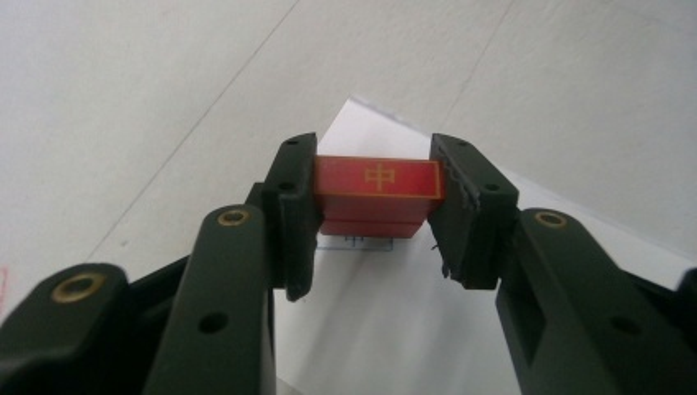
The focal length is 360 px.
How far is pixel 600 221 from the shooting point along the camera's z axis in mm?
136

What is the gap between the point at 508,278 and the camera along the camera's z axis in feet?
0.26

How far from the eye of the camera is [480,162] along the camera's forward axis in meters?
0.09

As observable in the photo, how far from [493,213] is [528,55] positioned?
0.12m

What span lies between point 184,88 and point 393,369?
14.6cm

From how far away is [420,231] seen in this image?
0.14 metres

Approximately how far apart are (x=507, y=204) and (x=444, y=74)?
0.10 meters

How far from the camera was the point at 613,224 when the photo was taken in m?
0.14

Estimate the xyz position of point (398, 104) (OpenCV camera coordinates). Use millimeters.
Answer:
(22, -41, 155)

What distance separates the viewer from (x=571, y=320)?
0.06m

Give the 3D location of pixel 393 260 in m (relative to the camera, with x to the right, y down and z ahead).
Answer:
(0.017, 0.023, 0.133)

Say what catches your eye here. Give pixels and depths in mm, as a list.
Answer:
- white paper sheet (387, 329): 125 mm
- red stamp block (375, 180): 99 mm

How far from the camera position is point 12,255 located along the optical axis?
0.451 ft

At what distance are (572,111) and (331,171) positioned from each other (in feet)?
0.39

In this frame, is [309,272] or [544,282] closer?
[544,282]

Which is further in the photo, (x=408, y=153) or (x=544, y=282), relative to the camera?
(x=408, y=153)

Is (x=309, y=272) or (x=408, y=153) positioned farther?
(x=408, y=153)

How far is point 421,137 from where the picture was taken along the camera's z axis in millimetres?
150
